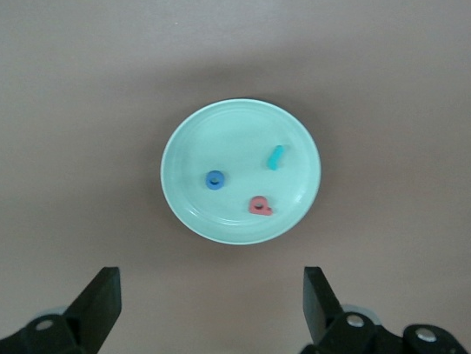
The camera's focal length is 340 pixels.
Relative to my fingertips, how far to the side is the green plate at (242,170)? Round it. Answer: Right 0.02 m
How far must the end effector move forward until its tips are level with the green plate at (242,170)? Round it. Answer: 0.28 m
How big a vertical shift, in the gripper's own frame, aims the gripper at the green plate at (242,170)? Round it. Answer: Up 0.01 m
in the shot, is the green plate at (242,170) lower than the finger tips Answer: No
